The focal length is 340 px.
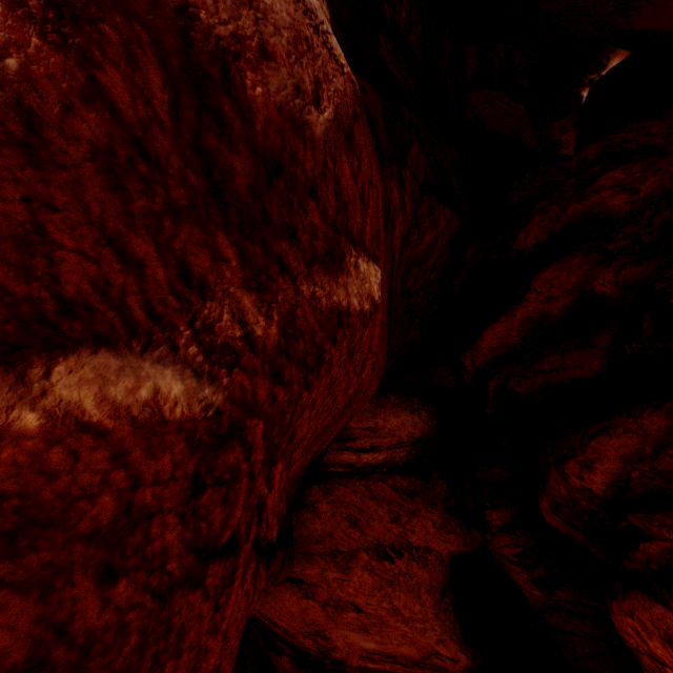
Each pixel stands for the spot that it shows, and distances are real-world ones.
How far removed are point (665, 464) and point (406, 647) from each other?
20.7 feet

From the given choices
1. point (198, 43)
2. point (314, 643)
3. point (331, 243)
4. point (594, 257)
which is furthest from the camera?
point (314, 643)

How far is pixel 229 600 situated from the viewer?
8.29 feet

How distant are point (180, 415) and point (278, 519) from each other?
221 centimetres

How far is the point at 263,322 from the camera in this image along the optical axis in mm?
2150

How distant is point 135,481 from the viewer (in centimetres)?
155

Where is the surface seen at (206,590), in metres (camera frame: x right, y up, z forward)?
(-0.85, -1.67, 2.21)

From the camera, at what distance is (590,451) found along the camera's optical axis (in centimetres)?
420

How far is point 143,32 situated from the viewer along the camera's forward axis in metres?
1.58

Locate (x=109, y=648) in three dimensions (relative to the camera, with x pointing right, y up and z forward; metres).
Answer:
(-1.08, -1.49, 1.61)

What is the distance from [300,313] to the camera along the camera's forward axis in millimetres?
2438

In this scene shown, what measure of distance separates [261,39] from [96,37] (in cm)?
106

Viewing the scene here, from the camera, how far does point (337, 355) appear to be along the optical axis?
111 inches

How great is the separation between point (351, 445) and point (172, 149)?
710cm

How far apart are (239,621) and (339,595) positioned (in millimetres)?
5273

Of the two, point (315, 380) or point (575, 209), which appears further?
point (575, 209)

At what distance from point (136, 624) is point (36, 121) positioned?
232 centimetres

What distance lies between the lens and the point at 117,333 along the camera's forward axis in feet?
4.97

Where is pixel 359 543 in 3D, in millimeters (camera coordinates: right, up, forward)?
(489, -4471, 7281)

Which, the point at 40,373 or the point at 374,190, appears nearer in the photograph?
the point at 40,373

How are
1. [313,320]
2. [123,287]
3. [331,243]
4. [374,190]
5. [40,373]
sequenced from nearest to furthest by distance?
[40,373] < [123,287] < [313,320] < [331,243] < [374,190]

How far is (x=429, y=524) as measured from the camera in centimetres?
752

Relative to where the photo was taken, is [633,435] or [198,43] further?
[633,435]
